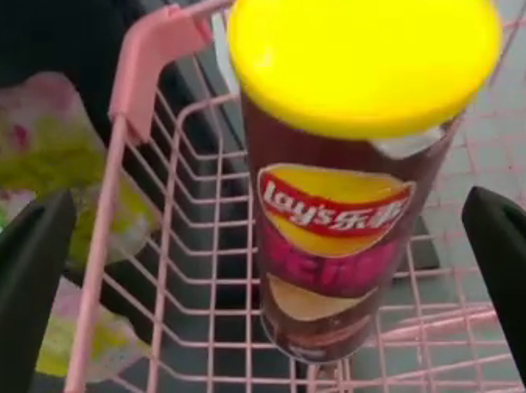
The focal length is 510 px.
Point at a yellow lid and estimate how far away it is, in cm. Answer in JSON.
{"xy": [364, 30], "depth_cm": 12.4}
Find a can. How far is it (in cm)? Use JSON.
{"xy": [361, 66], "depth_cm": 11.9}
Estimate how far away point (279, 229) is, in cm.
17.4
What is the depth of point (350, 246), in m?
0.169
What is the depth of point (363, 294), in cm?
20.7
